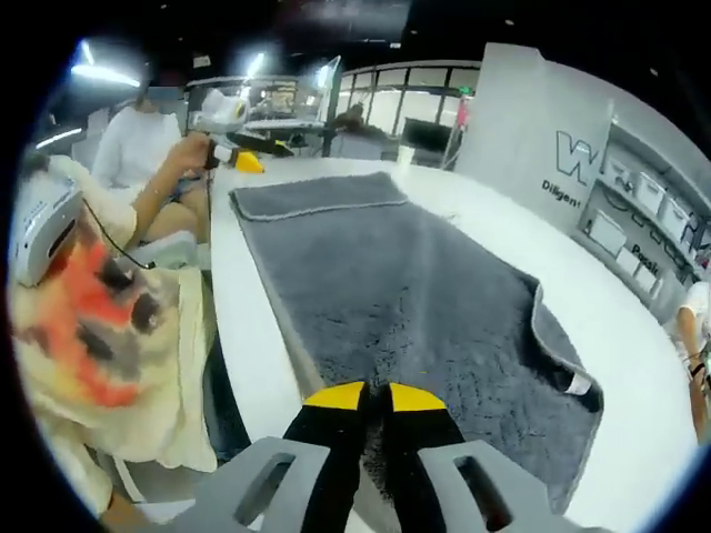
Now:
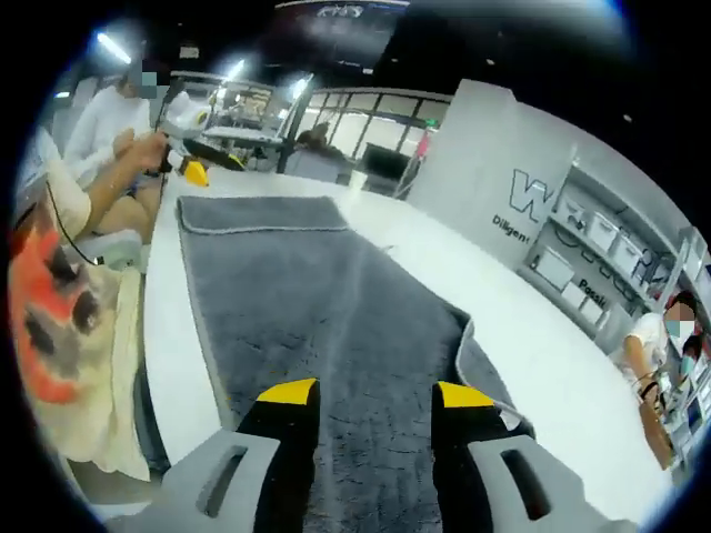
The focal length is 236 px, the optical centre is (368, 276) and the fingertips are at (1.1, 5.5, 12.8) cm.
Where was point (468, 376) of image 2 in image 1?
[544, 339]
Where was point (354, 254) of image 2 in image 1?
[419, 225]
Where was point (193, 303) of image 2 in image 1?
[267, 286]
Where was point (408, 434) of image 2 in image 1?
[493, 399]
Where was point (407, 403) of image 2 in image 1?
[489, 367]
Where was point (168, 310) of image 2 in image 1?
[241, 296]
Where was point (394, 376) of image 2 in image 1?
[475, 341]
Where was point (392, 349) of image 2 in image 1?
[469, 314]
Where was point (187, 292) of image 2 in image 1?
[258, 277]
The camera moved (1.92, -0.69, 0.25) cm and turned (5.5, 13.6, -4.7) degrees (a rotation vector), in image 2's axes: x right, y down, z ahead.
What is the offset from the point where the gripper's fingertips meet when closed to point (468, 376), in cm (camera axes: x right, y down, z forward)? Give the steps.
Same point in image 1: (544, 339)
Lens distortion: too large to triangulate
Depth ≈ 22.2 cm
Right of the camera ≈ 10.9 cm
Down from the camera ≈ 10.8 cm
Offset = (right, down, depth) − fingertips = (10.9, 10.8, 22.2) − (1.1, 5.5, 12.8) = (9.8, 5.3, 9.4) cm
Between the fingers? no
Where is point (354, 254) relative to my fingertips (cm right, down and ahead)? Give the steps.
Same point in image 1: (419, 225)
Lens distortion: too large to triangulate
Depth ≈ 37.7 cm
Right of the camera = (x − centre x) × depth ÷ focal length = (354 − 368) × 37.7 ÷ 236 = -2.2 cm
Down from the camera = (y − centre y) × depth ÷ focal length = (254 − 276) × 37.7 ÷ 236 = -3.5 cm
Offset = (right, down, depth) − fingertips = (-2.2, -3.5, 37.7) − (1.1, 5.5, 12.8) = (-3.3, -9.0, 24.9) cm
Between the fingers? no
